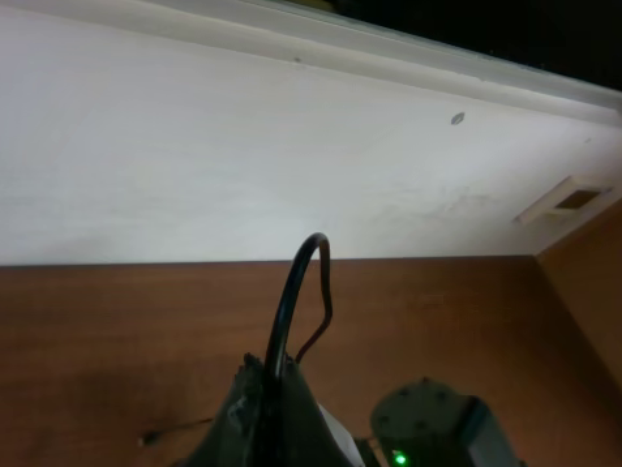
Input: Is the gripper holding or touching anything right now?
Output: No, it doesn't appear to be holding or touching anything.
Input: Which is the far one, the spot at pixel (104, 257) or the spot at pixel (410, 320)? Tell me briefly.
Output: the spot at pixel (410, 320)
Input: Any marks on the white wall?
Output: Yes, there's a small dark oval spot toward the upper right and some faint smudges below it.
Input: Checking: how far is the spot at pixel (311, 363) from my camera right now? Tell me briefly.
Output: Approximately 631 millimeters.
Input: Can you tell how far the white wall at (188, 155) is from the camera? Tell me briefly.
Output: Its depth is about 462 millimeters.
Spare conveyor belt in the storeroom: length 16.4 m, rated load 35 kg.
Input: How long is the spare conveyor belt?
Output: 16.4 m
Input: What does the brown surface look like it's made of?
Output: Wood or wood-look laminate
